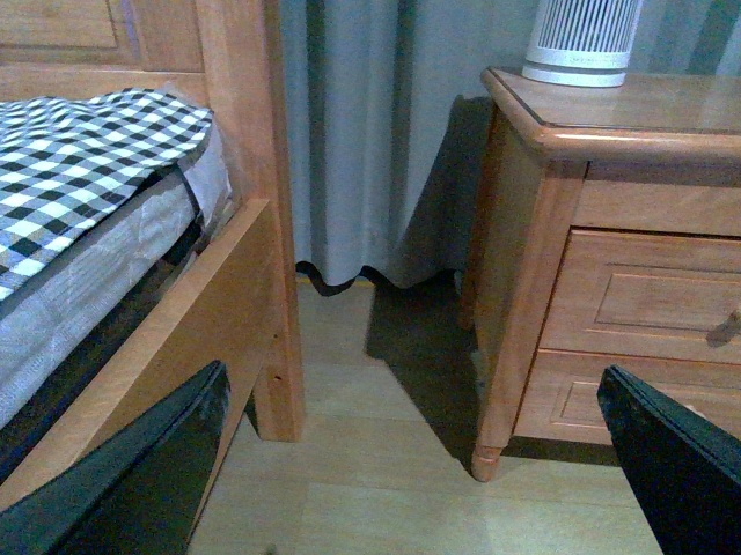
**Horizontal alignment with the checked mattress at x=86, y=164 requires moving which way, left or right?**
Going by the photo, left.

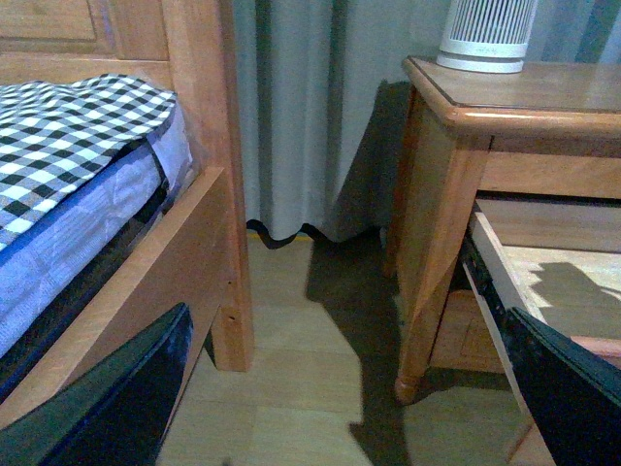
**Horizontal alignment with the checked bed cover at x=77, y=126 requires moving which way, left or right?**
Going by the photo, left.

